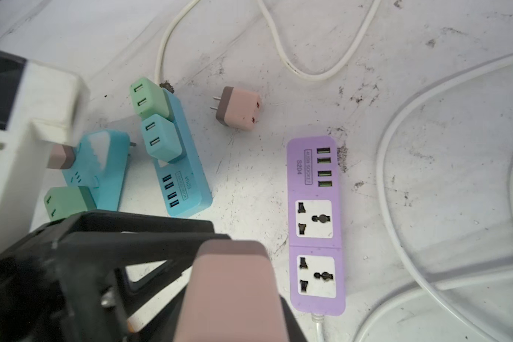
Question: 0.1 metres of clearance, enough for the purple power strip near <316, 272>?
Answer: yes

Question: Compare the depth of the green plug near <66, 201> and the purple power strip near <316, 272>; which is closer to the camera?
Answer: the purple power strip

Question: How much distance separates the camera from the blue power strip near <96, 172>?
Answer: 0.335 metres

